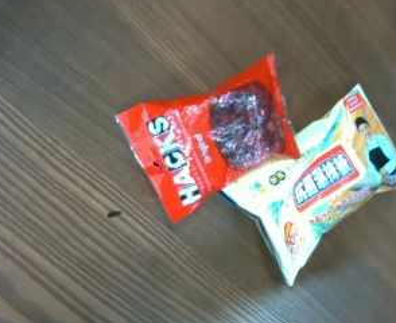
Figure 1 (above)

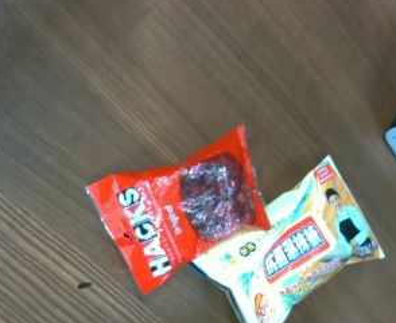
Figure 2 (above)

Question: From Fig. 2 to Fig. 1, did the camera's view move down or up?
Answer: down

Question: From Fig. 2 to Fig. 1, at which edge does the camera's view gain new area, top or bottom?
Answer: bottom

